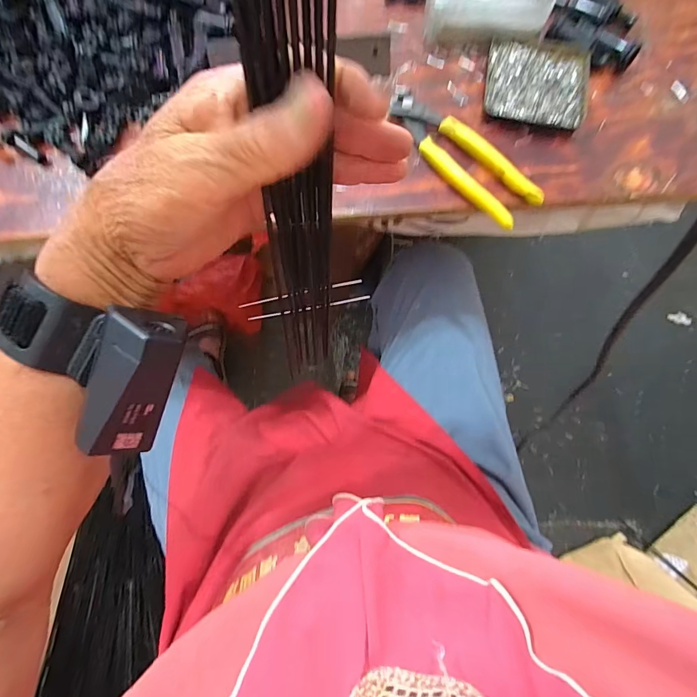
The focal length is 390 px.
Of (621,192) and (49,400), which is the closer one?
(49,400)

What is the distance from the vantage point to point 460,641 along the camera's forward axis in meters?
0.164

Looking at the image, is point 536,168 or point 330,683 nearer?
point 330,683

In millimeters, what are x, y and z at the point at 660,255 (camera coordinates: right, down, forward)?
(793, -236, 984)

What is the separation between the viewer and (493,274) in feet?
3.502

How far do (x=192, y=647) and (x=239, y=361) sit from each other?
35.57 inches

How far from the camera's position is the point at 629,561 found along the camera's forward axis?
0.825m

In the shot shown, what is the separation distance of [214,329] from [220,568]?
2.448ft

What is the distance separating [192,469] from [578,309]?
3.167 ft

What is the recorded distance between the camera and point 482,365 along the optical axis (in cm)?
45.8

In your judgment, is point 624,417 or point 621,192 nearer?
point 621,192

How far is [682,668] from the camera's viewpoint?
0.119m

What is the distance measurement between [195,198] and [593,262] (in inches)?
42.09

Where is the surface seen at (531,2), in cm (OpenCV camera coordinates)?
(17.6, -33.4, 37.4)

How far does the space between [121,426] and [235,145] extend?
5.08 inches

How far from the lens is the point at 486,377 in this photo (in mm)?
457

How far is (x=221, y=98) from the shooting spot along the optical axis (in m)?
0.156

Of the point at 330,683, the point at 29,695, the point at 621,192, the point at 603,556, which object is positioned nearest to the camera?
the point at 330,683

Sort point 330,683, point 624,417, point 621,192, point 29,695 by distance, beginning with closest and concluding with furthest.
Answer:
point 330,683, point 29,695, point 621,192, point 624,417

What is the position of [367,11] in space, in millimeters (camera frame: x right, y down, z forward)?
(21, -358, 412)

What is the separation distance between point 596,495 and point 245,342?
965 millimetres

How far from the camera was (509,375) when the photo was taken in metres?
1.019

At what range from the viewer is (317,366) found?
1046mm
